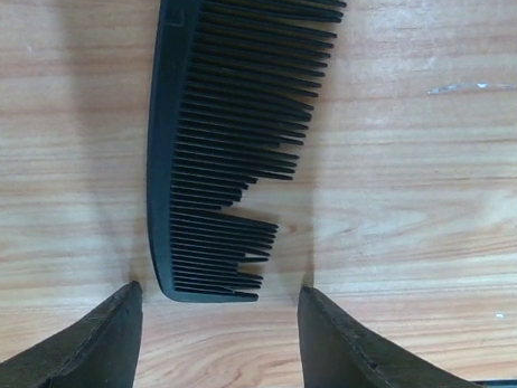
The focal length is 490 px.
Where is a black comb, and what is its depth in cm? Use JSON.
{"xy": [243, 43], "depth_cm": 10.0}
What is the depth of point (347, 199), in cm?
12.6
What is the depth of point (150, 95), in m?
0.108
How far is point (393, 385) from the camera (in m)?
0.077
